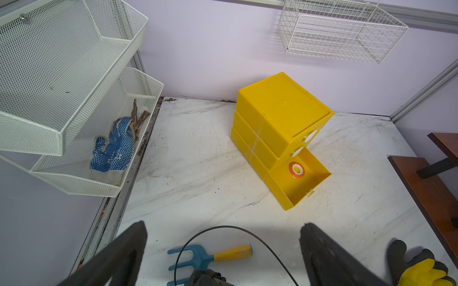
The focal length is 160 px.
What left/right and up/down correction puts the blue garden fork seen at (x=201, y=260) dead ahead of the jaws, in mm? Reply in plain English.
61 mm to the left and 353 mm down in the gripper's own frame.
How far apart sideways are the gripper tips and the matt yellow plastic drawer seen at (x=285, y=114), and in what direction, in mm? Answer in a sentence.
I'd say 159 mm to the right.
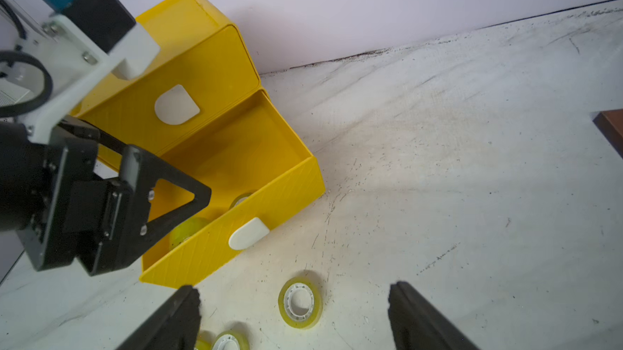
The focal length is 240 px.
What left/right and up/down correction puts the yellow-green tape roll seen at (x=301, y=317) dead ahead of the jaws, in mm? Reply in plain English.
10 mm to the right and 174 mm down in the gripper's own frame.
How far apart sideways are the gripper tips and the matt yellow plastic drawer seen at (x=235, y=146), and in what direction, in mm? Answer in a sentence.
I'd say 82 mm to the left.
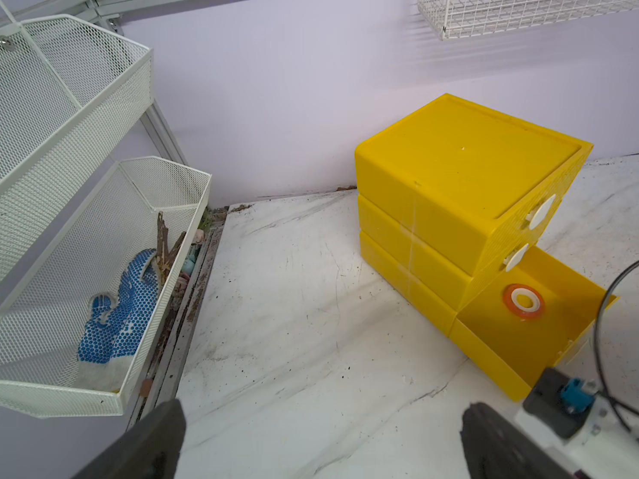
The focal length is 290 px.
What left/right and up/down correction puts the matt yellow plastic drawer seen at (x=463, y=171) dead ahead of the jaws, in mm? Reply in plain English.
158 mm to the right and 18 mm up in the gripper's own frame.
